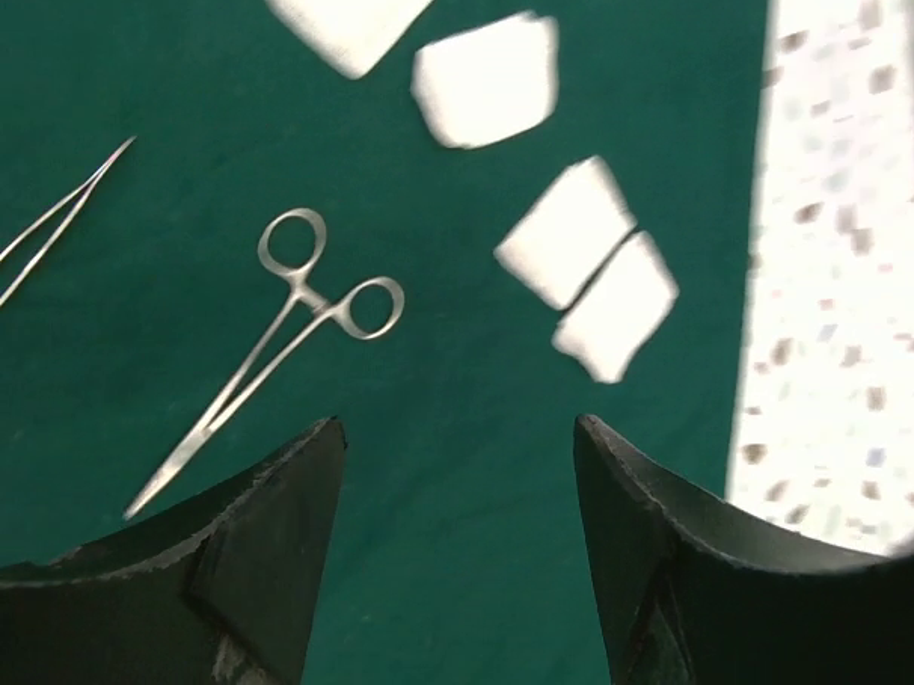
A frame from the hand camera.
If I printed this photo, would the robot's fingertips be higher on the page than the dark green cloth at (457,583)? yes
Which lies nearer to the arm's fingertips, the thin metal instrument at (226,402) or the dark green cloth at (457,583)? the thin metal instrument
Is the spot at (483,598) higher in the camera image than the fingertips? no
